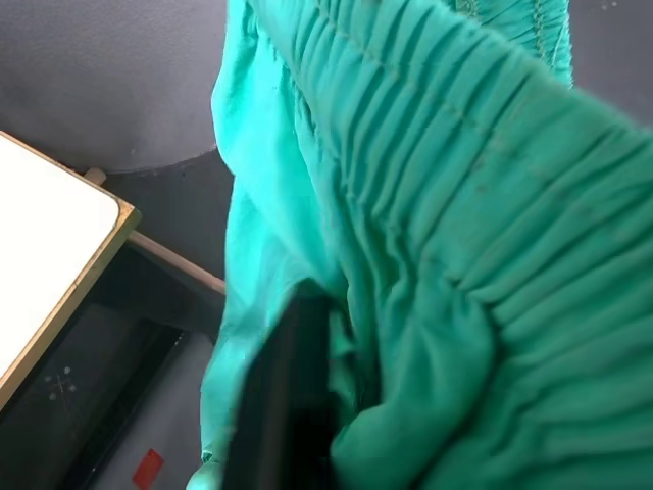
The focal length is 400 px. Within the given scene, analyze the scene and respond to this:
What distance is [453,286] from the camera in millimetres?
66

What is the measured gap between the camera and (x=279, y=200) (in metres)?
0.102

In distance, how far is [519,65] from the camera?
2.42 inches

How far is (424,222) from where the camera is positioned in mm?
69

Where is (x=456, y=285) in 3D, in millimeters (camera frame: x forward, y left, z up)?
(66, -22, -7)

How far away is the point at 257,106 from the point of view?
11.7cm

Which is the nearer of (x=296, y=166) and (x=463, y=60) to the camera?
(x=463, y=60)

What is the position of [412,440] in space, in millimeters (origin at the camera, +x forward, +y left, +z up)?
(61, -14, -30)

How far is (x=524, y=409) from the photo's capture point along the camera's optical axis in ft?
0.202

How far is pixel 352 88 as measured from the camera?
0.076 m

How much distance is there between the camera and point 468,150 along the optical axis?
65 mm

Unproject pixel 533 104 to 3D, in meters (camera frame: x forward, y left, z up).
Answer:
(0.061, -0.033, 0.022)

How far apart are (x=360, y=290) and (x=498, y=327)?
26 mm

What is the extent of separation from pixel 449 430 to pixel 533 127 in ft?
0.160

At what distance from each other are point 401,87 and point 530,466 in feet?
0.210

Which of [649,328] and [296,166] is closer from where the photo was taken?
[649,328]

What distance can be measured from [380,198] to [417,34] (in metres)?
0.029

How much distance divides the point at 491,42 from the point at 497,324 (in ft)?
0.147

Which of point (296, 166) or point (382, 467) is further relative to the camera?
point (296, 166)

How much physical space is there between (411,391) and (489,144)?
4.1cm

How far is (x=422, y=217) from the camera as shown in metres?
0.069
